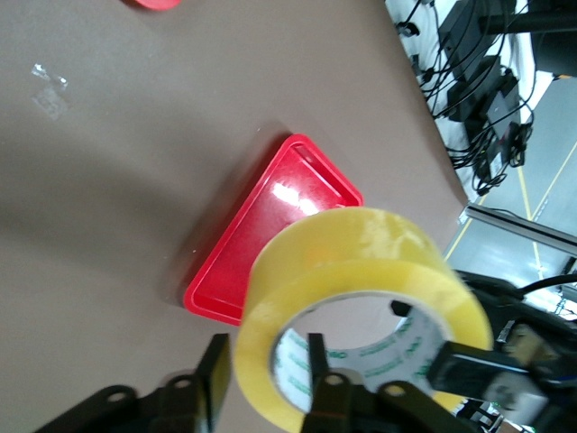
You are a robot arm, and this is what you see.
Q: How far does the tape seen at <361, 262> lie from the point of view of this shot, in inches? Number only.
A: 6.1
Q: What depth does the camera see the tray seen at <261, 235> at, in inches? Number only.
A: 24.8
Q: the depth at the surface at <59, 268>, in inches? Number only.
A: 17.3
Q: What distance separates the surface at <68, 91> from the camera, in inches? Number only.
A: 14.9
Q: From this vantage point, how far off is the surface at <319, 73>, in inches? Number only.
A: 23.0
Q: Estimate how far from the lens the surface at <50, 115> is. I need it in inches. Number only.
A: 14.8
